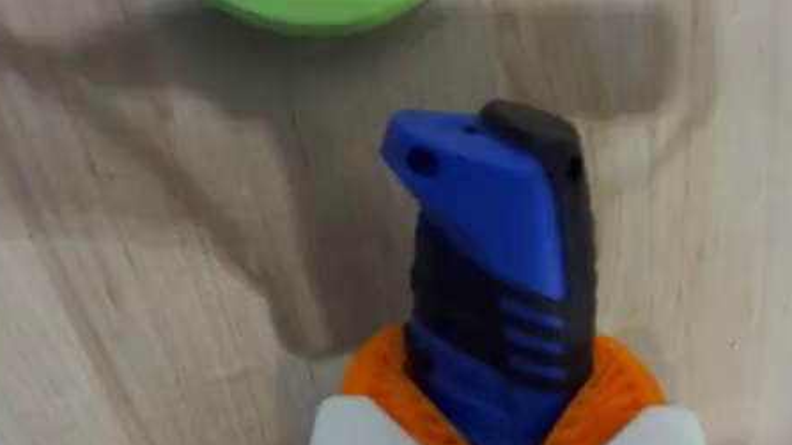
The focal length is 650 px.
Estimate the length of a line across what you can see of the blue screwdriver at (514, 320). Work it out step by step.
Physical size ≈ 5.0 cm
Endpoints: (406, 334), (594, 311)
Apparent size = √((594 - 406)² + (334 - 311)²) = 189 px
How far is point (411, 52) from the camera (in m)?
0.185
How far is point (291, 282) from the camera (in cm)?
20.2
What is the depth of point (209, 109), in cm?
17.7
